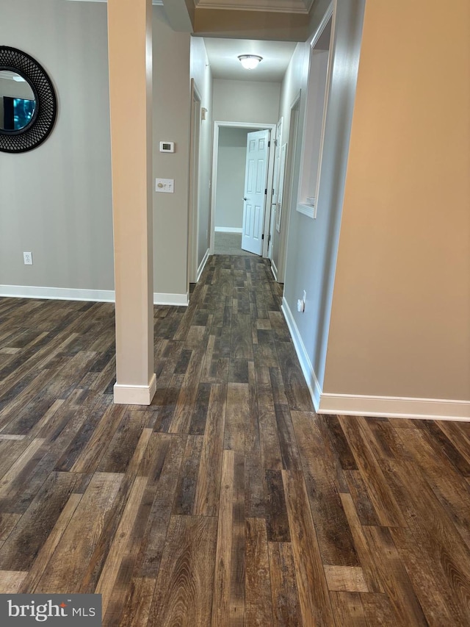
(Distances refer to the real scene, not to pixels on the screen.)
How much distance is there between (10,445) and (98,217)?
2.66 meters

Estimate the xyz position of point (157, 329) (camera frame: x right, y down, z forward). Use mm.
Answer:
(-651, 136, 3811)

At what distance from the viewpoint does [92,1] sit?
3.87m

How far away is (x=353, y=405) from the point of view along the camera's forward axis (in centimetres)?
259

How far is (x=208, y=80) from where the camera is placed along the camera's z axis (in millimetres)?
6172

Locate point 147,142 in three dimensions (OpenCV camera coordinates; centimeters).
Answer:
(-43, -84, 223)

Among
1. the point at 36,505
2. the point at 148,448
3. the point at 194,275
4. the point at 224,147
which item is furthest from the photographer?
the point at 224,147

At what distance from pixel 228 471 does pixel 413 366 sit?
1.21 meters

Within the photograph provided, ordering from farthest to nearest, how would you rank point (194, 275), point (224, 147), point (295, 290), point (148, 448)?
point (224, 147) → point (194, 275) → point (295, 290) → point (148, 448)

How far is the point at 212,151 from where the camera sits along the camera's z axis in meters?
7.11

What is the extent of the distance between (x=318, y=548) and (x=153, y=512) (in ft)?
2.06

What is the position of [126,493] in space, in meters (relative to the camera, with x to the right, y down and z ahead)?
(-0.44, 0.73, 1.85)

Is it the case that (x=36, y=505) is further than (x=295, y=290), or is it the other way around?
(x=295, y=290)

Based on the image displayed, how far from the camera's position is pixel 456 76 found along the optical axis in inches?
84.2

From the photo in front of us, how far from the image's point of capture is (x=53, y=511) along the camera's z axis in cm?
172

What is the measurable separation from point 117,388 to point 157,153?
2.53m

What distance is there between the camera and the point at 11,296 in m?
4.47

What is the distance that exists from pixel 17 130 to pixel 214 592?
4104 mm

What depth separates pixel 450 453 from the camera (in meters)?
2.26

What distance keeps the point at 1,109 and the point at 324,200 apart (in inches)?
121

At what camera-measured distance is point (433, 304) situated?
244 centimetres

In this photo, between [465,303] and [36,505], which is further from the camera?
[465,303]

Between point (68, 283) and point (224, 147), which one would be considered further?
point (224, 147)
